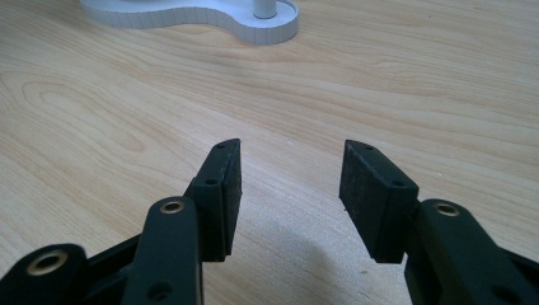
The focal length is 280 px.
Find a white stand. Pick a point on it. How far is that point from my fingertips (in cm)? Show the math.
Where the fingertips would meet: pixel (290, 173), depth ≈ 11.2 cm
White stand: pixel (254, 19), depth ≈ 22.7 cm
Ahead = object depth − fingertip depth = 22.7 − 11.2 = 11.5 cm
Right of the fingertips ≈ -2.0 cm
Down from the fingertips ≈ -11.9 cm
Total distance = √(ahead² + right² + down²) = √(11.5² + (-2.0)² + (-11.9)²) = 16.7 cm
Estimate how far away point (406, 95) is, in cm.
18.7
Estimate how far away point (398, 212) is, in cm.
7.5
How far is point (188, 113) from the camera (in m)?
0.179
